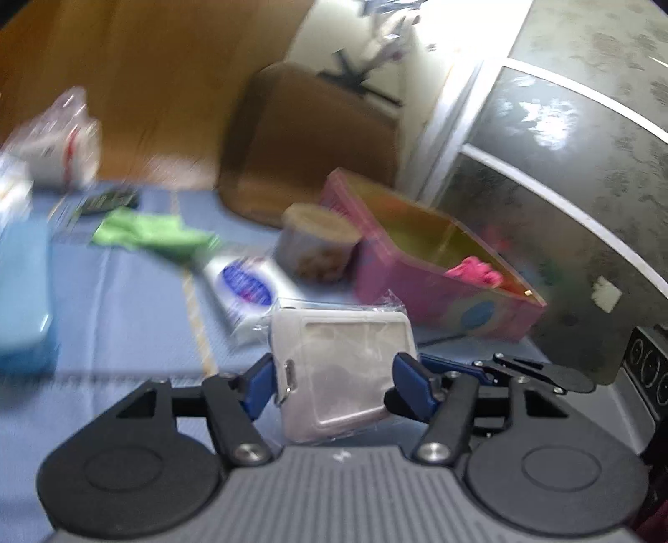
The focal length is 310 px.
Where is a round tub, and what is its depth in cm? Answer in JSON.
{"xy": [317, 246], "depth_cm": 29.3}
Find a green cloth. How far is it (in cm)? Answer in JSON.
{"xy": [145, 233], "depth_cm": 23.9}
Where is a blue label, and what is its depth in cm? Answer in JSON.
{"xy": [246, 288], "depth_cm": 23.4}
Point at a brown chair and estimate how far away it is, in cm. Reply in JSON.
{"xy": [312, 138], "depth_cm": 49.6}
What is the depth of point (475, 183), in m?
0.653
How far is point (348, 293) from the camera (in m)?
0.316
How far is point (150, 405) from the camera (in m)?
0.076
